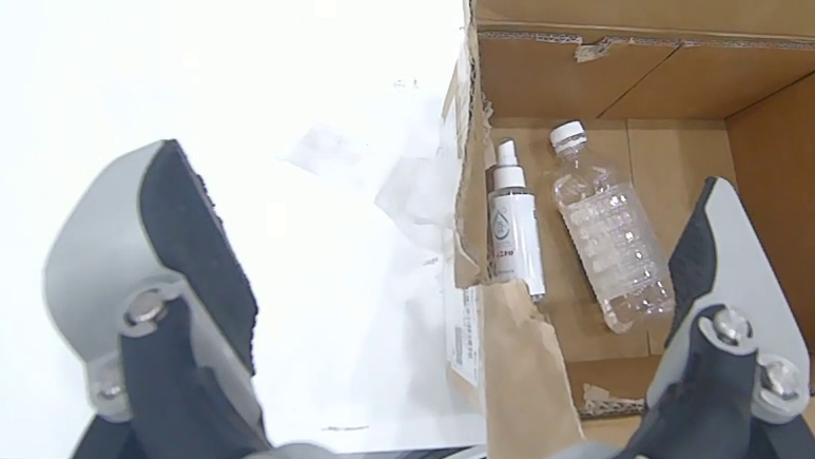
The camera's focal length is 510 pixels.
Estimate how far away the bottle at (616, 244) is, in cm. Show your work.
Actual size ≈ 17.4 cm
Edges: (565, 124), (647, 317)
Size in the image = √((647 - 565)² + (317 - 124)²) = 210 px
Depth = focal length × actual size / size in the image = 510 × 17.4 / 210 = 42.3 cm
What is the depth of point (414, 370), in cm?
41.8
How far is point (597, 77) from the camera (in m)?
0.40
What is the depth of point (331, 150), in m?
0.46
